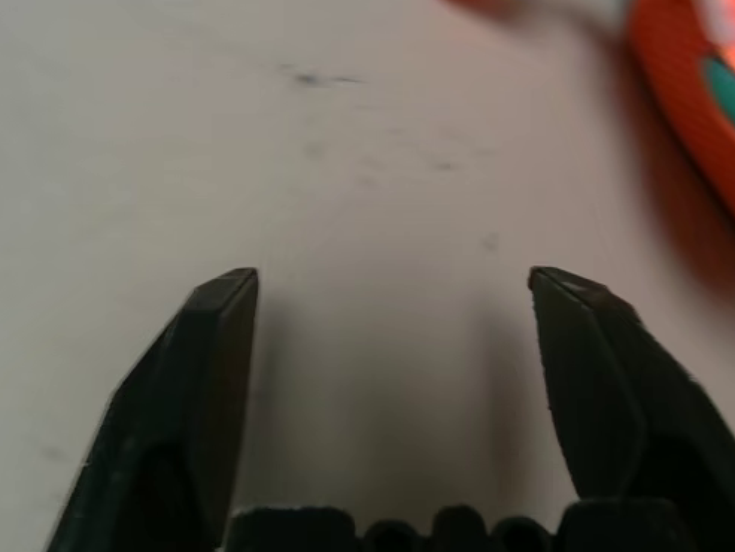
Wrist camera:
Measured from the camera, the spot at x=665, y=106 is 19.0 centimetres away.
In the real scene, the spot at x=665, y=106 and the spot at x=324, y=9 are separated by 11.4 centimetres, point to point.
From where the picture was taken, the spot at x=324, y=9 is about 17.2 centimetres away.
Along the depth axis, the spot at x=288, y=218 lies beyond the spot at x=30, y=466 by 3.4 centimetres.
